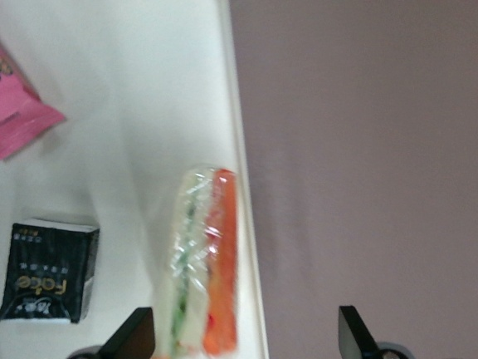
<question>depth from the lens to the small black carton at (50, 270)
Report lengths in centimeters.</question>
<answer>about 22.8 cm</answer>
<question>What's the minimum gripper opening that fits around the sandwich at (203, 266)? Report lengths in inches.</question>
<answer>about 2.2 in</answer>
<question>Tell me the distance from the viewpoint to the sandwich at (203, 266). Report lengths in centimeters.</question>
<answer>about 24.7 cm</answer>
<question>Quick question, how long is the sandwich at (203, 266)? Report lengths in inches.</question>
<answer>about 5.9 in</answer>
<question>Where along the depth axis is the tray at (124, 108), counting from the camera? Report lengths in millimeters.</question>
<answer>about 254 mm</answer>
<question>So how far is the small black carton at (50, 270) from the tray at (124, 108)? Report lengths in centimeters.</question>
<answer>about 13.4 cm</answer>
